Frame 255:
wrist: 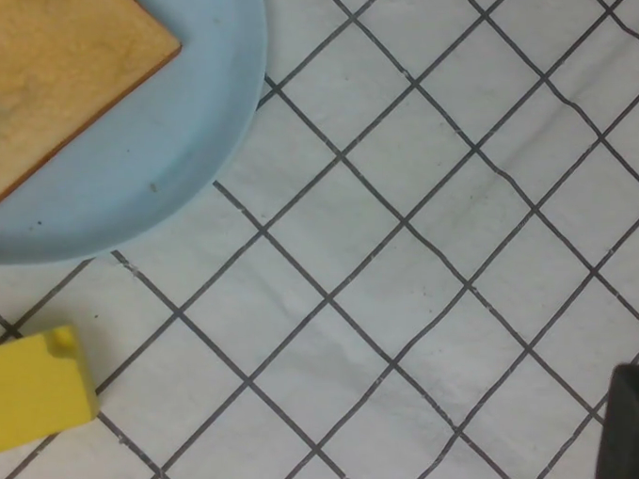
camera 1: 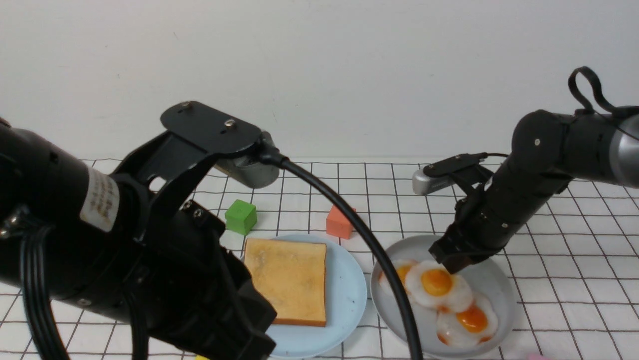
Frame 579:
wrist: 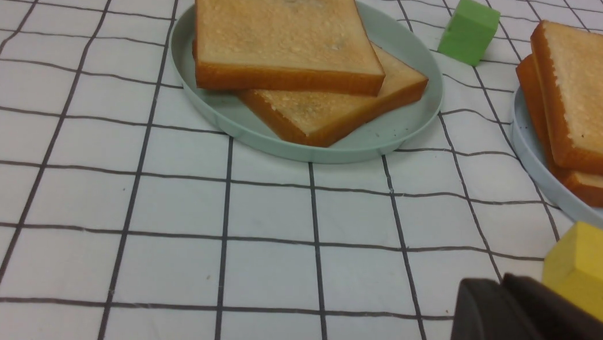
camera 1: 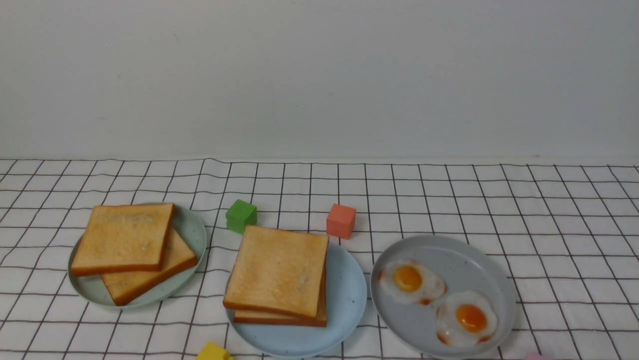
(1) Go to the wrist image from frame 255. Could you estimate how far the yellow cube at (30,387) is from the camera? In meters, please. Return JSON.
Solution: {"result_m": 0.299}
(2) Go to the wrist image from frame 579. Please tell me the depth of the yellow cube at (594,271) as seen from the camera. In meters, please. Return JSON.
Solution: {"result_m": 0.245}
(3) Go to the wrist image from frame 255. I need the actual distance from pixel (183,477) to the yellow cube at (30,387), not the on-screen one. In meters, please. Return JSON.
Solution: {"result_m": 0.075}
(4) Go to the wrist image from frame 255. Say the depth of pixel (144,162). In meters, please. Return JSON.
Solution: {"result_m": 0.347}
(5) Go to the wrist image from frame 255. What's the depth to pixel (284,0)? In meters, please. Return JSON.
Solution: {"result_m": 0.365}
